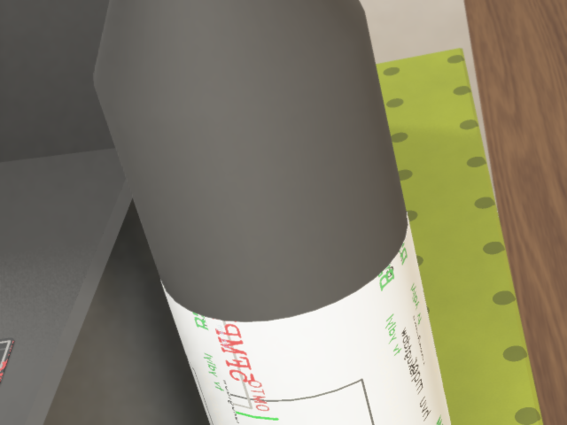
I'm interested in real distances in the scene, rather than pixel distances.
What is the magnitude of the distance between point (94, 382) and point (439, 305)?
0.273 meters

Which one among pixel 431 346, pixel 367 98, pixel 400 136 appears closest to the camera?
pixel 367 98

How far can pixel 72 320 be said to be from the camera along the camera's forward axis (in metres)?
0.421

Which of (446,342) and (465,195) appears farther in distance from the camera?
(465,195)

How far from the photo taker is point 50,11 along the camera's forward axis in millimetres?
808

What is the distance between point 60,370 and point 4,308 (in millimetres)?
346

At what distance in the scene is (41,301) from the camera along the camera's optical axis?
28.88 inches

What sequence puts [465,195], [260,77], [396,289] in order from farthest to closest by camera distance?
[465,195], [396,289], [260,77]

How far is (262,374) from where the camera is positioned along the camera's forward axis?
43.7 cm

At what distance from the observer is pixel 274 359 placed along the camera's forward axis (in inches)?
17.00

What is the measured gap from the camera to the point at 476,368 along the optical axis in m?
0.614

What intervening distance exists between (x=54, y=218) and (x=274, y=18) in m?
0.449

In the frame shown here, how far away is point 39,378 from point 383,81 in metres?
0.313

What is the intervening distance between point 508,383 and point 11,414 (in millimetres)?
245

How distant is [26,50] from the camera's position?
32.52 inches

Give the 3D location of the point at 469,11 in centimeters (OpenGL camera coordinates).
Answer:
(35.6, 38.3, -252.9)

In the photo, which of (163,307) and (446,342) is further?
(446,342)

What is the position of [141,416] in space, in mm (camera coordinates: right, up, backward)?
(-49, -71, -460)

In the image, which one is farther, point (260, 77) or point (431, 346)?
point (431, 346)

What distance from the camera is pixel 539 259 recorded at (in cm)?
185.5

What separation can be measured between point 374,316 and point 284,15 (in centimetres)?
10.9

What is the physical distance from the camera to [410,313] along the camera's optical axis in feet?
1.479

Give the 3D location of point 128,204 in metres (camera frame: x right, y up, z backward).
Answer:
(-0.055, 0.003, -0.472)
